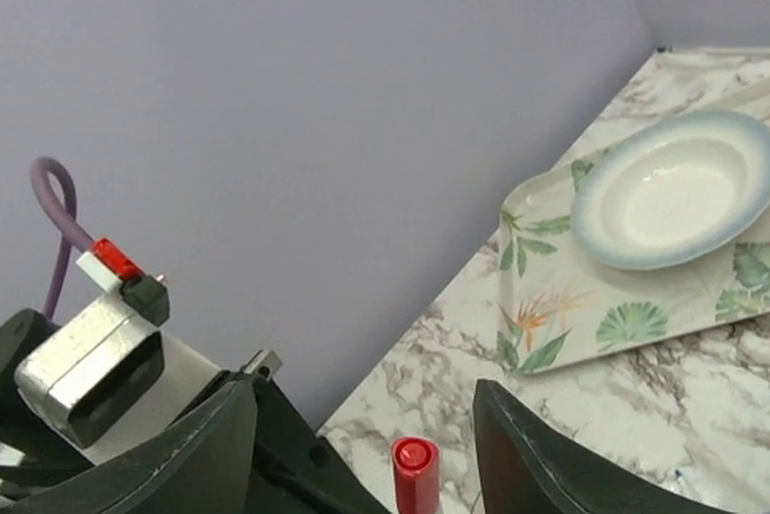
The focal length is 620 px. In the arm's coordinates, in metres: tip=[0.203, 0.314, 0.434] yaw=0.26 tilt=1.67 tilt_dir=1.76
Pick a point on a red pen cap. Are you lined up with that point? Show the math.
Red pen cap: at (413, 481)
Where the gripper would land, going straight down: (413, 439)
Offset right in the picture ≈ -0.003 m
Offset up in the picture ≈ -0.008 m
Picture right, in the arm's axes = (cos(yaw), sin(yaw)) = (cos(0.26), sin(0.26)) = (0.966, 0.257)
Picture up, in the arm's axes = (-sin(yaw), cos(yaw)) = (-0.257, 0.966)
Move = offset right × picture right + offset up × picture up = -0.003 × (0.966, 0.257) + (-0.008) × (-0.257, 0.966) = (-0.001, -0.008) m
Target = tip + move = (0.203, 0.314) + (-0.001, -0.008) = (0.202, 0.306) m
Distance to move = √((-0.001)² + (-0.008)²) = 0.008 m
Lined up (within 0.02 m)? 0.008 < 0.02, so yes
